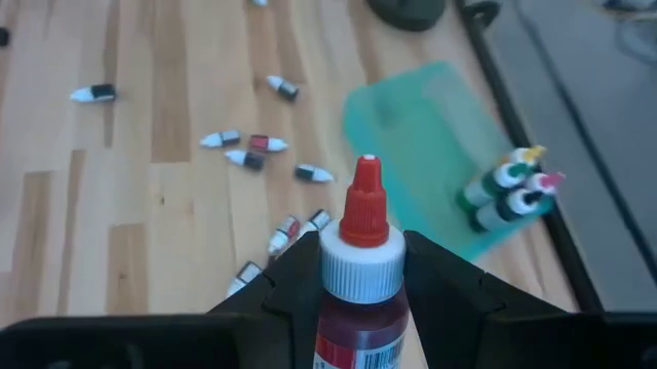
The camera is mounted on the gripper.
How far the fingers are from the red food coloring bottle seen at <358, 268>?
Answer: 1.8 cm.
